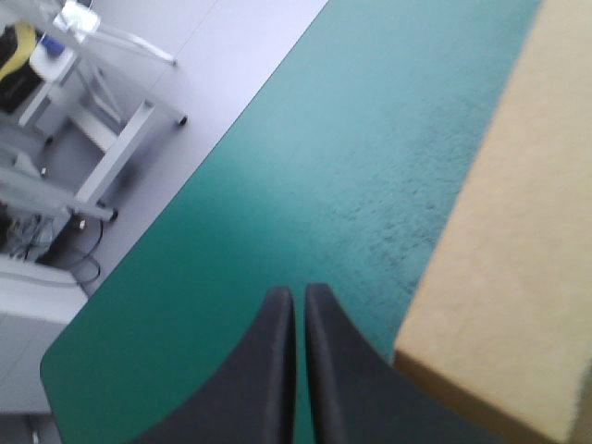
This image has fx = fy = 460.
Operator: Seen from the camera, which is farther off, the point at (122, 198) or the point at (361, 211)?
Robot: The point at (122, 198).
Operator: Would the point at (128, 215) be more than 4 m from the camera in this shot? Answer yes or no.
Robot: No.
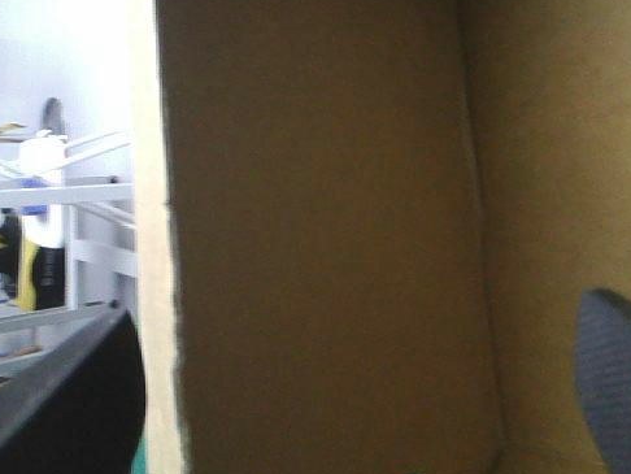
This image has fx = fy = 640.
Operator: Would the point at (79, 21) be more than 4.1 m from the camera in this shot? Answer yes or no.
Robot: No.
